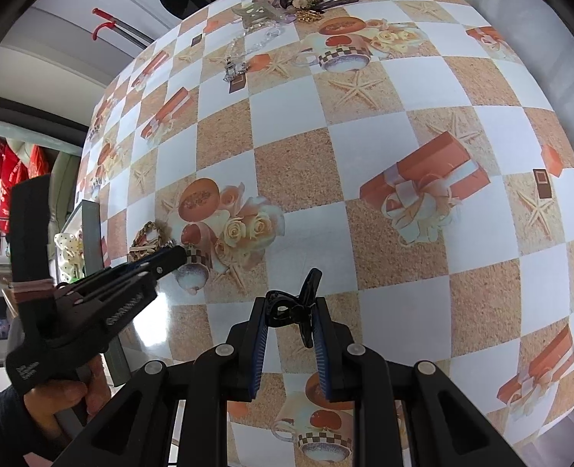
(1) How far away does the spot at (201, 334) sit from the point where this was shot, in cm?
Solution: 20.0 cm.
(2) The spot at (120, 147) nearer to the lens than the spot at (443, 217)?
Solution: No.
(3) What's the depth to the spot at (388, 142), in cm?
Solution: 15.8 cm.
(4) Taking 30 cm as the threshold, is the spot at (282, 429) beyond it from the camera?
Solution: No.
